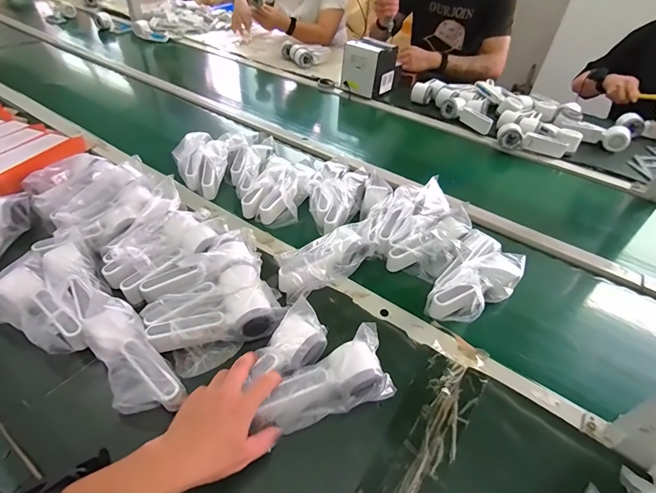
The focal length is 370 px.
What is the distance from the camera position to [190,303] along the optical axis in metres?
0.524

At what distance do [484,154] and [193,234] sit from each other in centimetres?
85.8

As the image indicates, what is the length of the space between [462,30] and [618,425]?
4.525 ft

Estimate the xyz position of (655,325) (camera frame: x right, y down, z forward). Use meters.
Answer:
(0.913, 0.218, 1.050)

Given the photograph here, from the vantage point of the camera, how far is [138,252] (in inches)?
21.81

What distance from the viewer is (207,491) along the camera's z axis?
0.399 meters

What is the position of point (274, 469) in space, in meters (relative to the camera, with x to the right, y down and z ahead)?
(-0.060, 0.247, 0.416)

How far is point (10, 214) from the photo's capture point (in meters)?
0.623

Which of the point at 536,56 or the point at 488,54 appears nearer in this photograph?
the point at 488,54

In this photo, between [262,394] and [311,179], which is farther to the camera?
[311,179]

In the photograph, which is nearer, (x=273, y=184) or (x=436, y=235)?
(x=436, y=235)

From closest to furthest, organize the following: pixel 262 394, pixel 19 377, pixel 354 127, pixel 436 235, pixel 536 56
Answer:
pixel 262 394 < pixel 19 377 < pixel 436 235 < pixel 354 127 < pixel 536 56

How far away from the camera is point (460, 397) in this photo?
477 millimetres

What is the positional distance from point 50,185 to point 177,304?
0.381 metres

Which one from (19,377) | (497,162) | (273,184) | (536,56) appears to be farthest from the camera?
(536,56)

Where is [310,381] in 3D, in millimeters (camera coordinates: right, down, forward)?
(-21, 161, 445)

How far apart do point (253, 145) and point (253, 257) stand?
14.13 inches

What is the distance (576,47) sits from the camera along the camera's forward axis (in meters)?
1.770

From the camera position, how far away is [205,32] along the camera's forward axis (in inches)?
62.96

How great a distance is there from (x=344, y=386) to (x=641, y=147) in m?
1.149

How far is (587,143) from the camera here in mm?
1051

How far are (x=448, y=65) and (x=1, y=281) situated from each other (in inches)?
52.86

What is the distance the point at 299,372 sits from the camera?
18.02 inches
